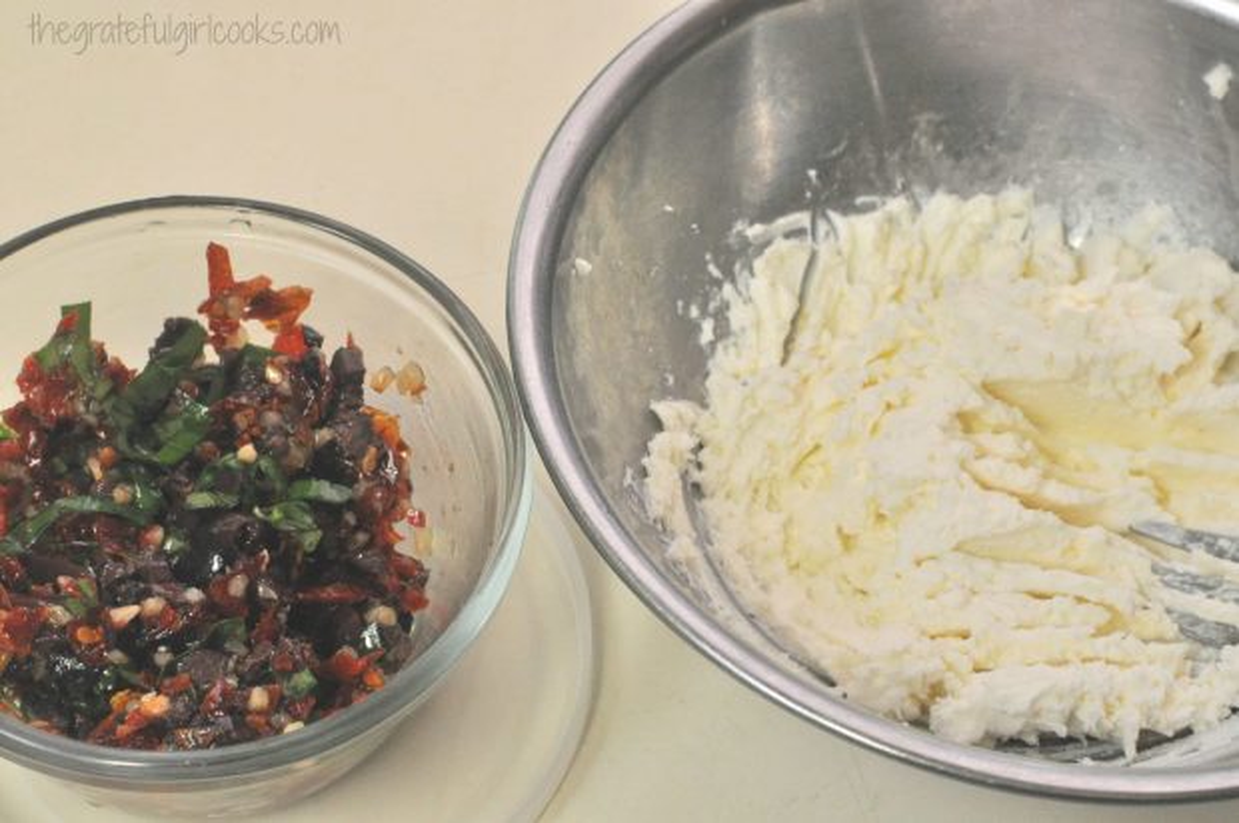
Relative to the camera, the green herb piece at (160, 376) sits at a depth of 417 mm.
Pixel (908, 154) appears at a camera distance of 503 mm.
The green herb piece at (160, 376) lies at a distance from pixel (732, 488) of about 128 mm.
The distance between the lens and pixel (1036, 390) is 456 mm.
